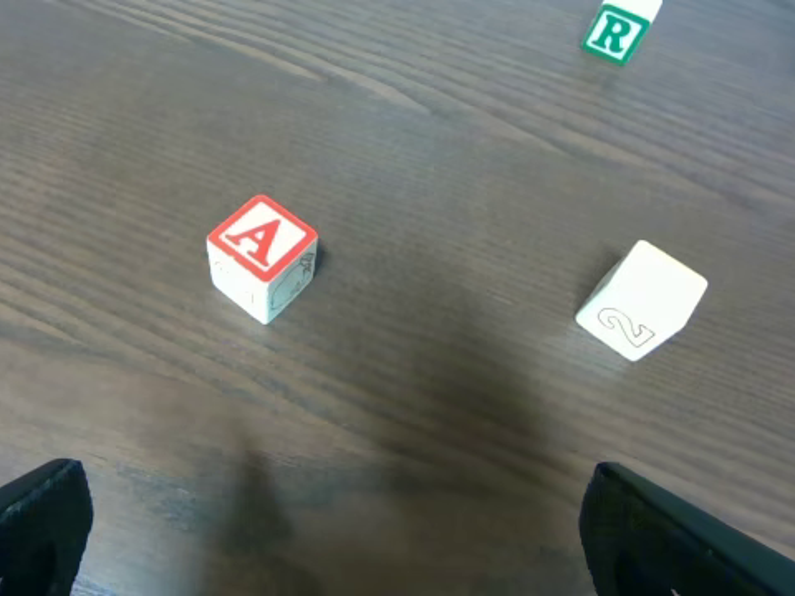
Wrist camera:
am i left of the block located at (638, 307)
yes

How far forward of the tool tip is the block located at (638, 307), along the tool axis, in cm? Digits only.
10.9

